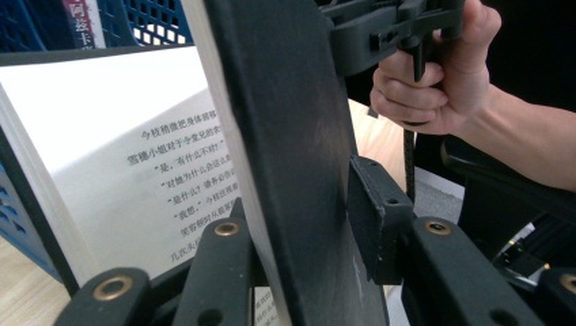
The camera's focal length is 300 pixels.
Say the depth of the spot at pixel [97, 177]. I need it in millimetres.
111 mm
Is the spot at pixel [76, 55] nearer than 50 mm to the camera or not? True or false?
false
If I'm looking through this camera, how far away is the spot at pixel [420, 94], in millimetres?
217 mm
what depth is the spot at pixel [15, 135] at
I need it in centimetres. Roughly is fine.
10 cm
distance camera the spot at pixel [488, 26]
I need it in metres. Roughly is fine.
0.18 m
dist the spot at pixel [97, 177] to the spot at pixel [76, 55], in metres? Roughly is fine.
0.05 m
